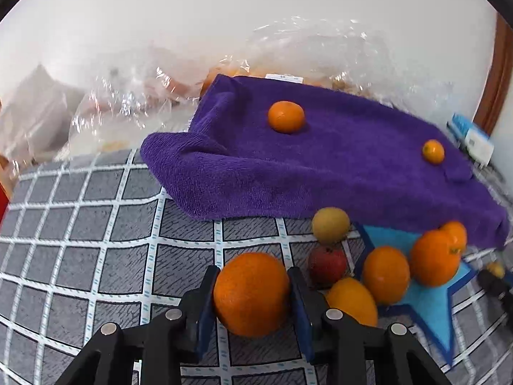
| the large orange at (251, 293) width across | 1.3 in |
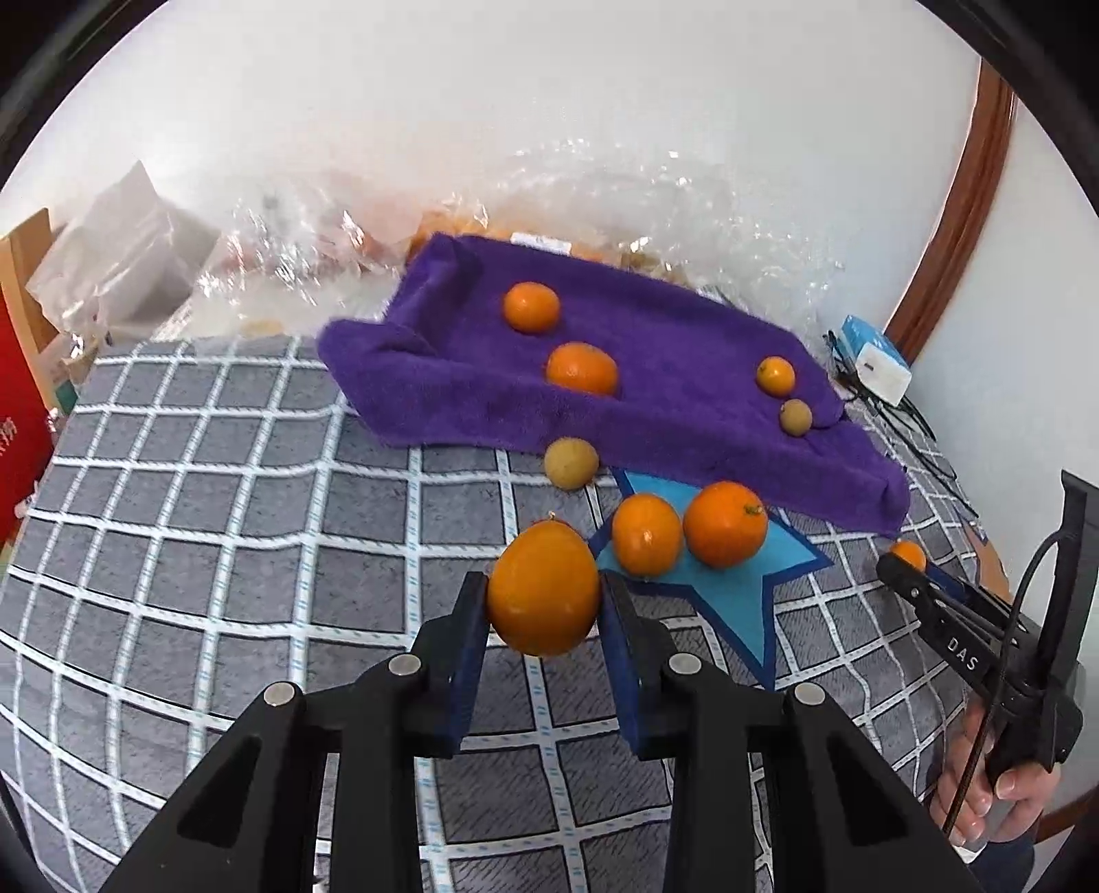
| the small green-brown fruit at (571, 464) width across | 1.0 in |
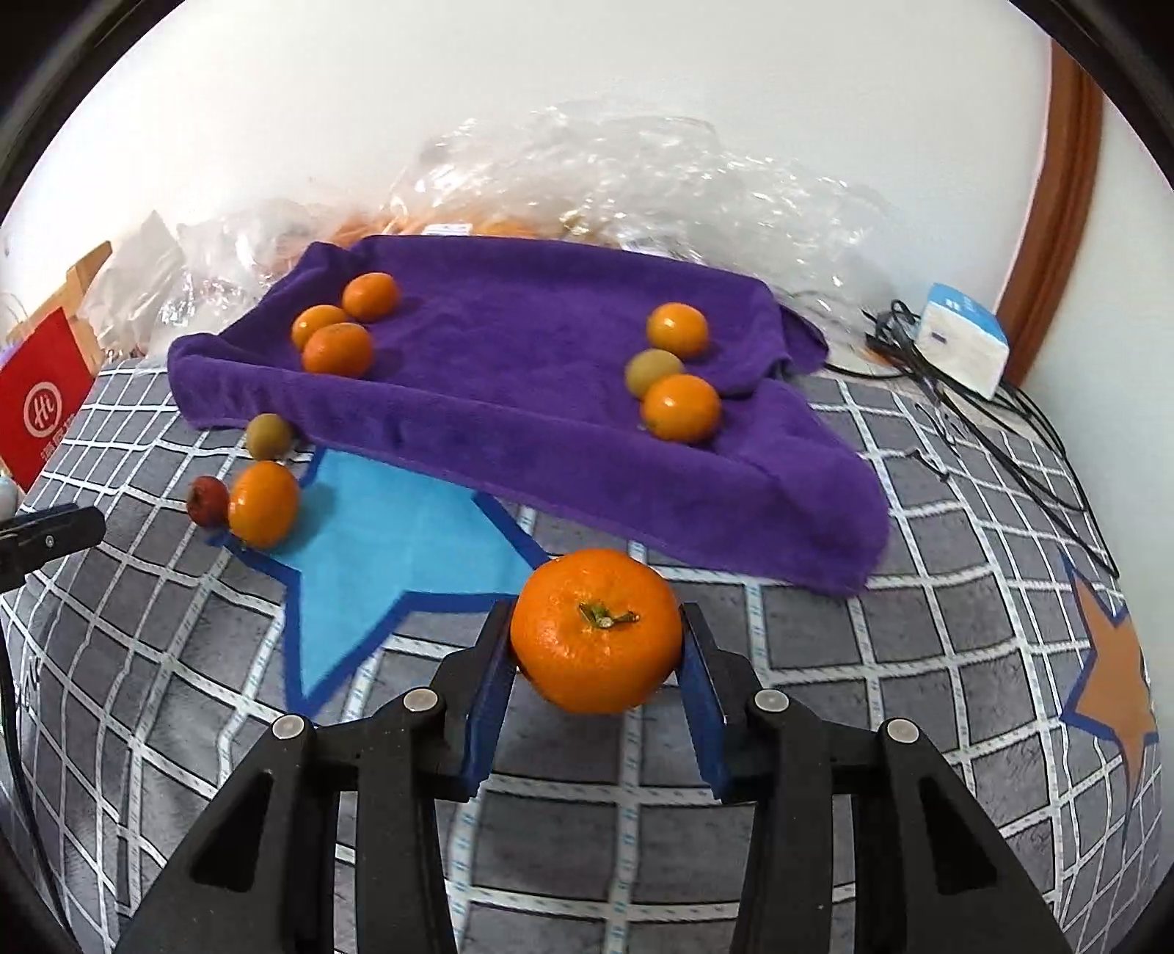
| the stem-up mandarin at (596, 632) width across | 1.6 in |
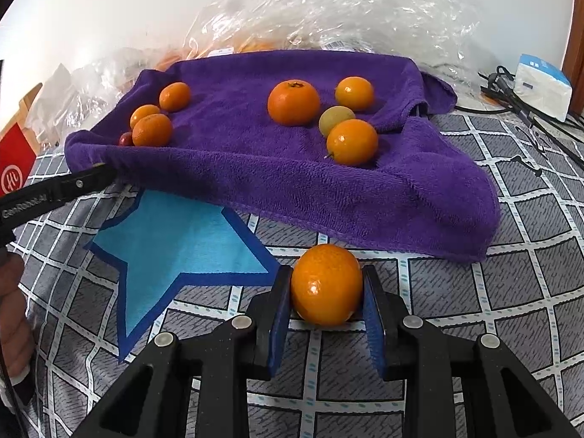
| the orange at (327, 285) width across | 1.1 in |
